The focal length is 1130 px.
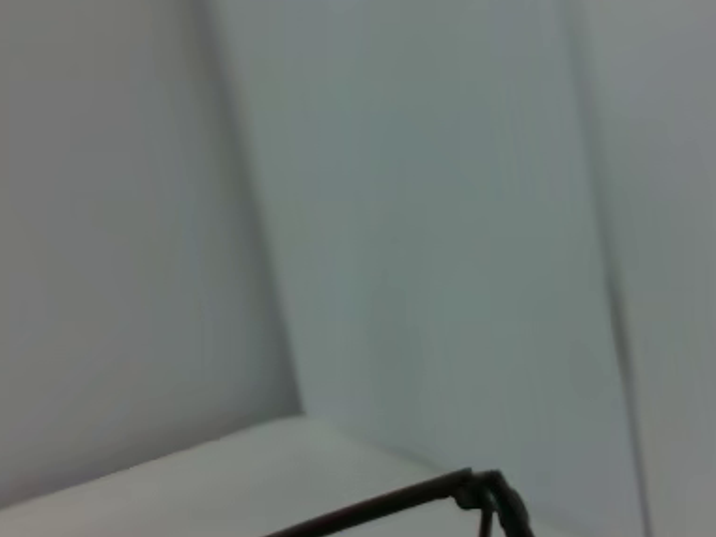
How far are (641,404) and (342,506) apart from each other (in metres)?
0.272

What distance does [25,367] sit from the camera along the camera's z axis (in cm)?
85.5

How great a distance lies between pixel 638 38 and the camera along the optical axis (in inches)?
19.76

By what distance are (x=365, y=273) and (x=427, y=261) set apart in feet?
0.302

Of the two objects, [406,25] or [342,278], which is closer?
[406,25]

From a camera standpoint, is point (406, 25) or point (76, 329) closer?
point (406, 25)

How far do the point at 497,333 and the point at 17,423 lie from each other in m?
0.394

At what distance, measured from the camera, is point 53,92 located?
0.831 m

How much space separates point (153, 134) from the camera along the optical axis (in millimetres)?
876

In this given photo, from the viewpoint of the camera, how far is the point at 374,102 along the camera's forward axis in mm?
712

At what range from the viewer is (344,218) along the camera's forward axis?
80.4cm

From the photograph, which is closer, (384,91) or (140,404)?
(384,91)

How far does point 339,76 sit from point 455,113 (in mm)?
131

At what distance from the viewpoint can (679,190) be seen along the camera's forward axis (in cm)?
50.8

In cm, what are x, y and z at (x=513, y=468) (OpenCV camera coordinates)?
(9.7, 12.4, 70.2)

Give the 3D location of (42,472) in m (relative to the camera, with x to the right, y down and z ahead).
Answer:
(-0.241, 0.156, 0.876)

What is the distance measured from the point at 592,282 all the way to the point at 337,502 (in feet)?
0.958

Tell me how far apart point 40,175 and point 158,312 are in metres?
0.142

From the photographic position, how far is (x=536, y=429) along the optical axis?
66.5cm

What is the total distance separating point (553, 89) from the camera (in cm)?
55.9

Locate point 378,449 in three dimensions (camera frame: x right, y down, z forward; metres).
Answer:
(0.016, 0.139, 0.867)
